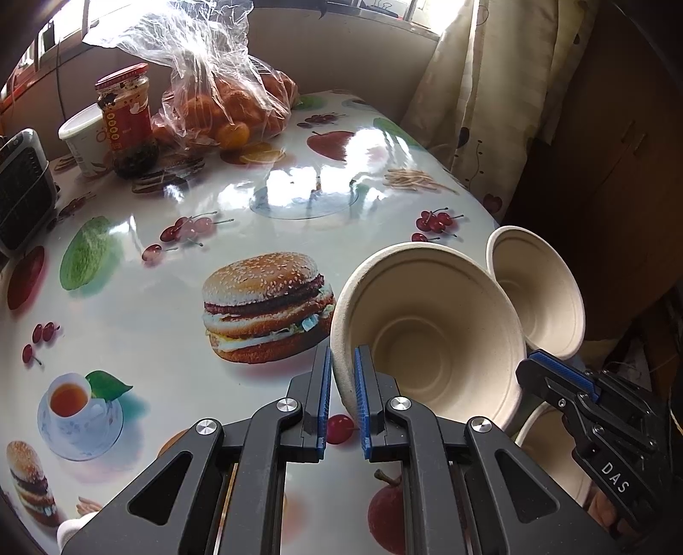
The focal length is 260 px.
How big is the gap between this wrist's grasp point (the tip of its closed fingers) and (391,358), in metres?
0.052

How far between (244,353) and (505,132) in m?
0.522

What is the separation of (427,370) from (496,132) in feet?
1.469

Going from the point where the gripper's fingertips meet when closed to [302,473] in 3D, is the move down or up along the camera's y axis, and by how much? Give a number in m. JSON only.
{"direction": "down", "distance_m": 0.075}

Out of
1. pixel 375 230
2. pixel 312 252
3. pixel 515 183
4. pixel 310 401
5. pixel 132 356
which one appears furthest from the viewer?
pixel 515 183

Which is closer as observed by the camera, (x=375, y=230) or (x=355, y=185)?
(x=375, y=230)

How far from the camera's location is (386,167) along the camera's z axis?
0.980 feet

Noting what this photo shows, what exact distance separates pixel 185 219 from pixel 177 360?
0.129m

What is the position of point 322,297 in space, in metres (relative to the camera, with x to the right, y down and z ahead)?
(-0.013, 0.008, 0.190)

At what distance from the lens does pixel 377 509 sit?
118mm

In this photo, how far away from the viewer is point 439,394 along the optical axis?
0.160 metres

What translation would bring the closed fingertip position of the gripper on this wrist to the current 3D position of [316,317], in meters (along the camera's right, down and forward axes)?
(-0.016, -0.013, 0.050)

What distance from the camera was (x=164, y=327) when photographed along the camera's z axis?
0.496 feet

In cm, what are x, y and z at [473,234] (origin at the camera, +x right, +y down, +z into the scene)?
(14.8, -5.8, 26.1)

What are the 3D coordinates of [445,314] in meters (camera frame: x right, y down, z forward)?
(0.074, 0.019, 0.173)

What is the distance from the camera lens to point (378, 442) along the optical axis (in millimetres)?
66

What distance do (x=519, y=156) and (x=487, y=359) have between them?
434 millimetres

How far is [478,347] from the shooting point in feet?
0.525

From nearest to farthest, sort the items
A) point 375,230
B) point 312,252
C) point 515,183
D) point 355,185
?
point 312,252 < point 375,230 < point 355,185 < point 515,183

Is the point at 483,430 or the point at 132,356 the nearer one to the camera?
the point at 483,430

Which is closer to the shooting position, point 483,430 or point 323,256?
point 483,430

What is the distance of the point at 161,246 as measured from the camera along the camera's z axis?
0.183 meters

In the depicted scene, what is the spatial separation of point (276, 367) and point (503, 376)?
14.6 cm

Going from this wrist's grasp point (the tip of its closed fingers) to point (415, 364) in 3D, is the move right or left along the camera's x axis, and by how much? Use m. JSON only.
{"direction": "right", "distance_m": 0.052}

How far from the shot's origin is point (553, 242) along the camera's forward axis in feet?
2.149

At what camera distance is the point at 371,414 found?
0.075m

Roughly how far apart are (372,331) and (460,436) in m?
0.097
